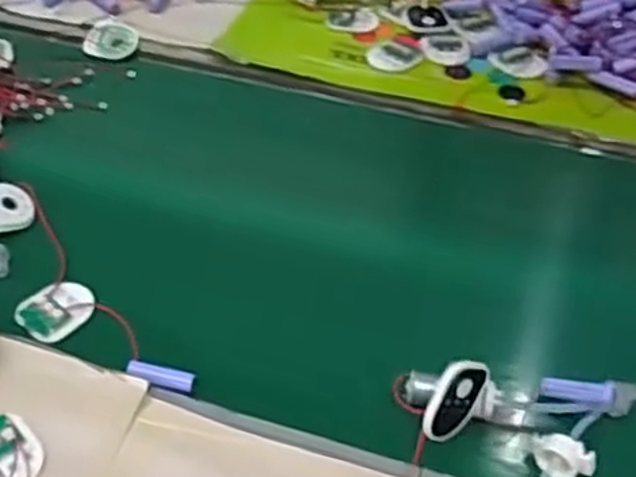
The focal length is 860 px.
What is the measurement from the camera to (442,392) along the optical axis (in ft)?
1.87

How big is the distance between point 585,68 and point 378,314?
369 millimetres

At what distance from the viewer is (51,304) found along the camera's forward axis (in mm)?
673

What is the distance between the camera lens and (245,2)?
103.7 centimetres

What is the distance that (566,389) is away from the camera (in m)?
0.63

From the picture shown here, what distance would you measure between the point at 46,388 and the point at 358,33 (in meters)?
0.58

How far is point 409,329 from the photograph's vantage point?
3.585 ft

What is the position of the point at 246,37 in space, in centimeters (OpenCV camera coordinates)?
(-8.2, -22.7, 97.2)

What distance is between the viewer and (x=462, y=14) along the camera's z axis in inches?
40.34

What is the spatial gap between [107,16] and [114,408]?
0.57 m

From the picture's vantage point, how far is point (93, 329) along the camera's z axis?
664 millimetres

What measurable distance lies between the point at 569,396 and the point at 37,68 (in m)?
0.64

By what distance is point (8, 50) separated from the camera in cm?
94.6

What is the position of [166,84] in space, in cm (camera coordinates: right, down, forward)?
(-16.5, -16.7, 92.7)

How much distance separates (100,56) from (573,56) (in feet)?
1.69

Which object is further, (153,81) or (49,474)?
(153,81)

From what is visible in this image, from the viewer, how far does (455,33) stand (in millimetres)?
997

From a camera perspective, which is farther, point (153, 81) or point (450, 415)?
point (153, 81)

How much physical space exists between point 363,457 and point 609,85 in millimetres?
538

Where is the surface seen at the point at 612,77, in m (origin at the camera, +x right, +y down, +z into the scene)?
(0.304, -0.167, 0.929)
